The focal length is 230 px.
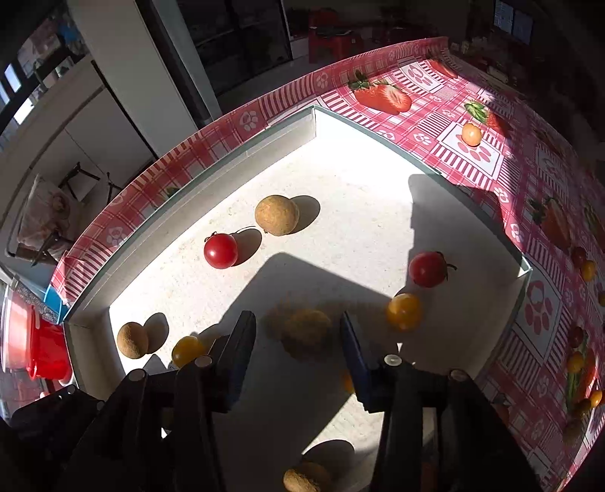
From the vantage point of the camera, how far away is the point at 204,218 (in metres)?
0.17

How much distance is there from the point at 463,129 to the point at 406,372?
0.25 meters

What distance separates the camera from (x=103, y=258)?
0.15m

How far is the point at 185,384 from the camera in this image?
63mm

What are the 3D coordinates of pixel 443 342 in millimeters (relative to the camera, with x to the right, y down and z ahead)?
(88, 50, 112)

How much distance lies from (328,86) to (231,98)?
151.1 cm

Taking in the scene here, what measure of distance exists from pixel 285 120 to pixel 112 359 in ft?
0.78

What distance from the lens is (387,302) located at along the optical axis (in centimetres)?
12.7

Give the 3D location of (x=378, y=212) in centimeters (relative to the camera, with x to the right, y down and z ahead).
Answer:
(5.6, -3.1, 15.1)

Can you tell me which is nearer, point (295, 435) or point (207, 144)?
point (295, 435)

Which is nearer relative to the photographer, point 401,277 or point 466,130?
point 401,277

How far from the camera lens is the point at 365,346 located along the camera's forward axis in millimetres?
85

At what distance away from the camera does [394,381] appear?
66 millimetres

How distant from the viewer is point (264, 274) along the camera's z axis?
0.474 feet

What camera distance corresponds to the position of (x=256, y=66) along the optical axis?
1318mm

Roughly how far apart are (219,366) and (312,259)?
8.8 centimetres

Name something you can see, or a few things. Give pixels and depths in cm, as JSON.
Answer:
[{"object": "orange fruit", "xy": [471, 134], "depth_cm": 16.5}, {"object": "red strawberry-print tablecloth", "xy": [424, 114], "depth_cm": 20.4}, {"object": "shallow white tray", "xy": [242, 151], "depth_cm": 15.6}, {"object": "blurred brown fruit", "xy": [308, 333], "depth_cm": 11.4}]
